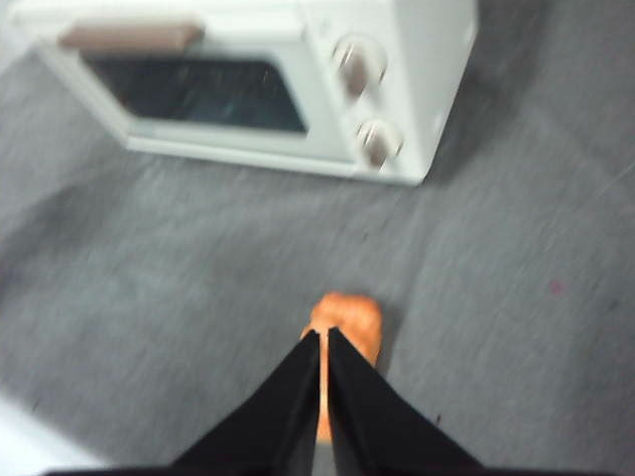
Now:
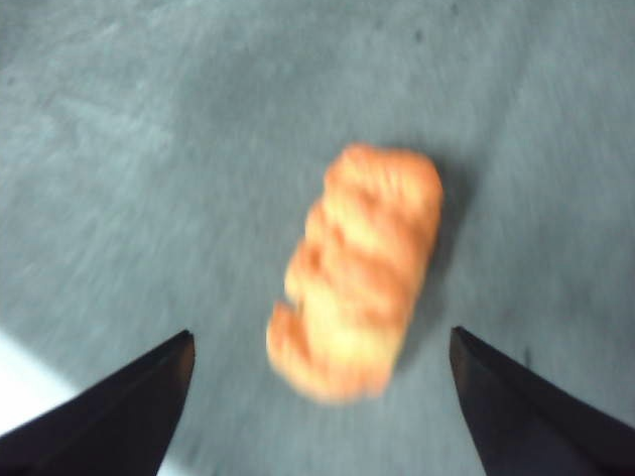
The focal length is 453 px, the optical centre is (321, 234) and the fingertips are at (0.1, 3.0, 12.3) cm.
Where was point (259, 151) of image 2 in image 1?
[267, 300]
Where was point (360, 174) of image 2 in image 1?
[333, 309]
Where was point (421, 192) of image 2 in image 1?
[369, 318]
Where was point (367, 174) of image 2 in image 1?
[337, 308]
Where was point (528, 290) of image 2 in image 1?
[436, 379]
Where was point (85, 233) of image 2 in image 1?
[138, 355]
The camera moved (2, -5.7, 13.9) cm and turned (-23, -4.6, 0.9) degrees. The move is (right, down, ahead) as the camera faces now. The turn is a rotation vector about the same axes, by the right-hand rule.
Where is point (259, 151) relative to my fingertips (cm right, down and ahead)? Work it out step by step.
Same point in image 1: (267, 300)
Lens distortion: small
Without the rotation = (267, 300) rotated by (23, 4.6, -0.9) degrees = (303, 116)
Parallax in x = 303 - 259 = 44 px
Pixels from centre = 303 - 321 = -18 px
Depth = (focal length * move right - pixels from centre * move ahead) / parallax = (453 * 2 - (-18) * 13.9) / 44 = (906 - (-250.2)) / 44 = 1156.2 / 44 = 26.3 cm
Right of the camera = (x - centre x) * depth / focal length = (259 - 321) * 26.3 / 453 = -3.6 cm
Down from the camera = (y - centre y) * depth / focal length = (151 - 234) * 26.3 / 453 = -4.8 cm
From the fingertips = (right, down, depth) - fingertips = (-3.6, -4.8, 26.3) - (0.1, 3.0, 12.3) = (-3.7, -7.8, 14.0) cm
Would closing now pinch that exact spot? no
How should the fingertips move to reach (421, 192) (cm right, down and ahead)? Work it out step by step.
Same point in image 1: (369, 318)
Lens distortion: small
Without the rotation = (369, 318) rotated by (23, 4.6, -0.9) degrees = (407, 132)
Parallax in y = 132 - 192 = -60 px
Pixels from centre = 132 - 234 = -102 px
Depth = (focal length * move down - pixels from centre * move ahead) / parallax = (453 * (-5.7) - (-102) * 13.9) / (-60) = (-2582.1 - (-1417.8)) / (-60) = -1164.3 / (-60) = 19.4 cm
Right of the camera = (x - centre x) * depth / focal length = (421 - 321) * 19.4 / 453 = 4.3 cm
Down from the camera = (y - centre y) * depth / focal length = (192 - 234) * 19.4 / 453 = -1.8 cm
From the fingertips = (right, down, depth) - fingertips = (4.3, -1.8, 19.4) - (0.1, 3.0, 12.3) = (4.2, -4.8, 7.1) cm
Would closing now pinch that exact spot? no
